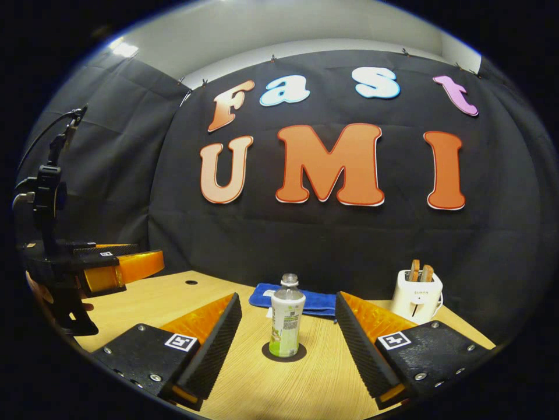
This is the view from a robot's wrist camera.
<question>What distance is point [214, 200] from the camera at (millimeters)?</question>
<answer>668 millimeters from the camera.</answer>
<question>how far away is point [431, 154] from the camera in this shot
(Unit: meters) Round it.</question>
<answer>Roughly 0.40 meters from the viewpoint.</answer>
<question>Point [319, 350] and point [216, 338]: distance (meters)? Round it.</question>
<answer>My estimate is 0.31 meters.</answer>
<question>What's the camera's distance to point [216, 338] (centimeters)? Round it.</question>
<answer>Point [216, 338] sits about 8 centimeters away.</answer>
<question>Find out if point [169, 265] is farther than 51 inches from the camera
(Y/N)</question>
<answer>N.</answer>
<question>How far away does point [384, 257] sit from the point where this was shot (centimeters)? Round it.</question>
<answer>Estimated at 45 centimeters.</answer>
